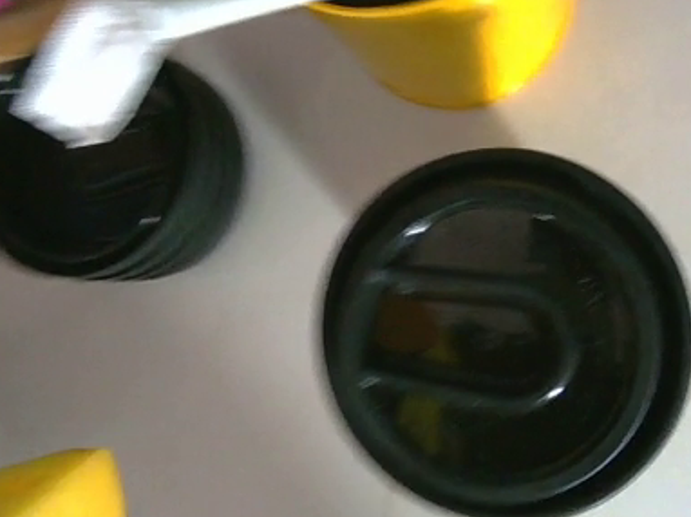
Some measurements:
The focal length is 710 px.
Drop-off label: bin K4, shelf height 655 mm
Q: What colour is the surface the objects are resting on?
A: The surface is a pale greyish white.
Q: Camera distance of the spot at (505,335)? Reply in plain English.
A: It's roughly 0.161 m from the lens.
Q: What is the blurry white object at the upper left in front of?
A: It is in front of a dark, round, ridged object.
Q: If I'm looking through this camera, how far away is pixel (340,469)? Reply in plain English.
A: 0.293 m, roughly.
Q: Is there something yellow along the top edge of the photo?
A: Yes, there is a yellow object at the top.
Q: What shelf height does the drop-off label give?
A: 655 mm
